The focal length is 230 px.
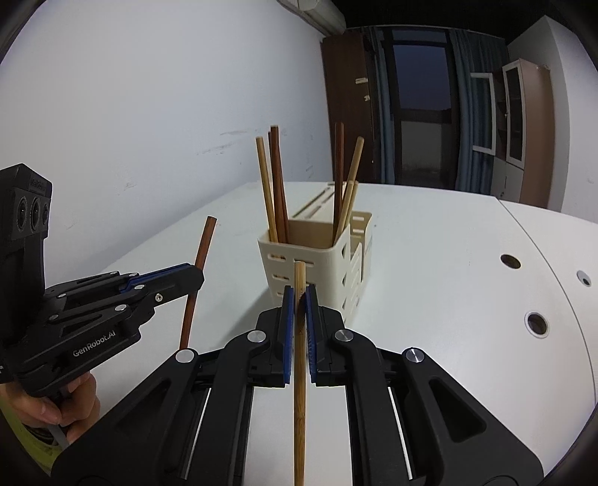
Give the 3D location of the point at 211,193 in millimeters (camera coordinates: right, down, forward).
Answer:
(-400, -200, 1016)

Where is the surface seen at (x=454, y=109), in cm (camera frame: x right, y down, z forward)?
(213.5, -172.7, 222.4)

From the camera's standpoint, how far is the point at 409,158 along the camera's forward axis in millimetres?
2960

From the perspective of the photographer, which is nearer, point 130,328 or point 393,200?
point 130,328

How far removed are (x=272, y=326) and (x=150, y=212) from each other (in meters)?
0.861

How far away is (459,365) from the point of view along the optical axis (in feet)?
0.707

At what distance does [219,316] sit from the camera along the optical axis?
0.361 m

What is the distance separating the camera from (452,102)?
2.194 meters

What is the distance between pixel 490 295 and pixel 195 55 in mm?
1320

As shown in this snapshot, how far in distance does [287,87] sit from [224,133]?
2.559 feet

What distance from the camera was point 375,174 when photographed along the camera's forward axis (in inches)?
93.07

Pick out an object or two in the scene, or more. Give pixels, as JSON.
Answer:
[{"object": "pale bamboo chopstick", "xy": [299, 358]}]

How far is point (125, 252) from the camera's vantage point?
0.660 metres

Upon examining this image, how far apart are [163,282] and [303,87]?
6.468 ft

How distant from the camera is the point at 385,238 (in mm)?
527

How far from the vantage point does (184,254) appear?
566 millimetres

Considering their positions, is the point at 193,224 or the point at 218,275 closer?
the point at 218,275

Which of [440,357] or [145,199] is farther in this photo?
[145,199]
